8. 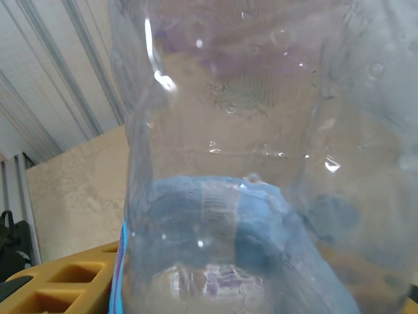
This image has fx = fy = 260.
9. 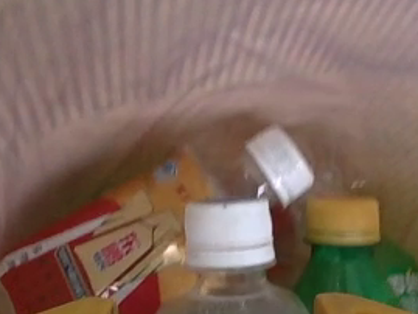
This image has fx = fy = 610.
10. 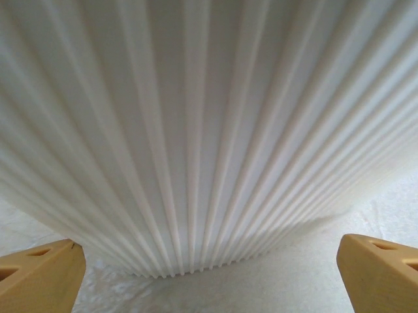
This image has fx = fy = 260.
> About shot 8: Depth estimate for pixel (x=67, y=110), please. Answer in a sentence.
Pixel (x=67, y=110) has a depth from the camera of 63.6 cm.
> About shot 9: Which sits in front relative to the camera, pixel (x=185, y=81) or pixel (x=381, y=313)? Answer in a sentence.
In the depth comparison of pixel (x=185, y=81) and pixel (x=381, y=313), the closer one is pixel (x=381, y=313).
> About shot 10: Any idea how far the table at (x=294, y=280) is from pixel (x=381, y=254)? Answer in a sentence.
In the real scene, the table at (x=294, y=280) and pixel (x=381, y=254) are separated by 7.9 cm, point to point.
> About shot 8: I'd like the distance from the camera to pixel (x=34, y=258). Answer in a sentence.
The distance from the camera to pixel (x=34, y=258) comes out to 43.2 cm.
